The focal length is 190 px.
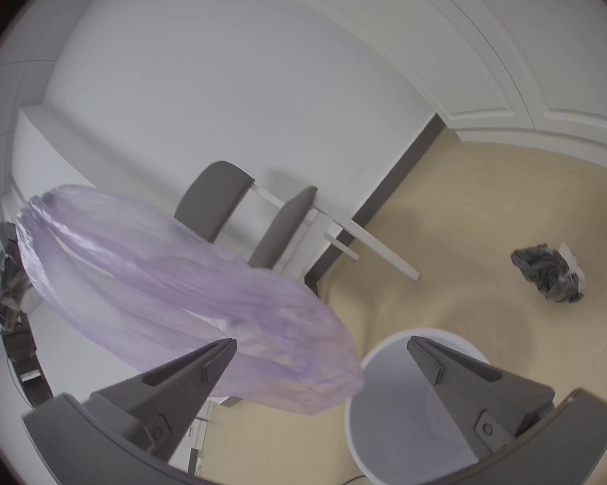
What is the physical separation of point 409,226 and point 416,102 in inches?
25.99

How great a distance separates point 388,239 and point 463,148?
527 mm

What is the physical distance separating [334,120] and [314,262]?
2.462ft

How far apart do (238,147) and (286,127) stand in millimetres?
243

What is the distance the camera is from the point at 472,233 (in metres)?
0.412

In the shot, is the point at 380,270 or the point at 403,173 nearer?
the point at 380,270

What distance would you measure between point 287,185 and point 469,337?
0.899 meters

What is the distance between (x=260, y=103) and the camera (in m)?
0.730

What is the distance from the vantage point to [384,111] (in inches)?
28.98

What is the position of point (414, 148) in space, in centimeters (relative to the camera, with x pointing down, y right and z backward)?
(-49.1, 56.4, -80.5)

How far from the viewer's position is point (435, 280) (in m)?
0.459

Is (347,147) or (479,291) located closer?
(479,291)

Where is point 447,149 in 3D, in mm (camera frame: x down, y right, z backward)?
(-439, 656, -665)

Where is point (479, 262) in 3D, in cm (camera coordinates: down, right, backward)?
(4.9, 45.4, -35.7)

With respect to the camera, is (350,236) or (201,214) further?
(350,236)

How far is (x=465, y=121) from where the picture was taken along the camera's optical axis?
0.459 meters

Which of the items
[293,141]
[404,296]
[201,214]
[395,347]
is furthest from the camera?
[293,141]

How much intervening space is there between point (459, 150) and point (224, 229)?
119.8cm

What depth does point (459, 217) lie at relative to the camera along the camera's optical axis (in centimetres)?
47.9

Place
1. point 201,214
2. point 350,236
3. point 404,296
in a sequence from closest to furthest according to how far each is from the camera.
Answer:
point 404,296 → point 201,214 → point 350,236

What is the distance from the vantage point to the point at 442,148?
70.2 centimetres

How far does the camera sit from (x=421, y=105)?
0.707 metres

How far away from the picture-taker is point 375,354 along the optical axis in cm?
25.5
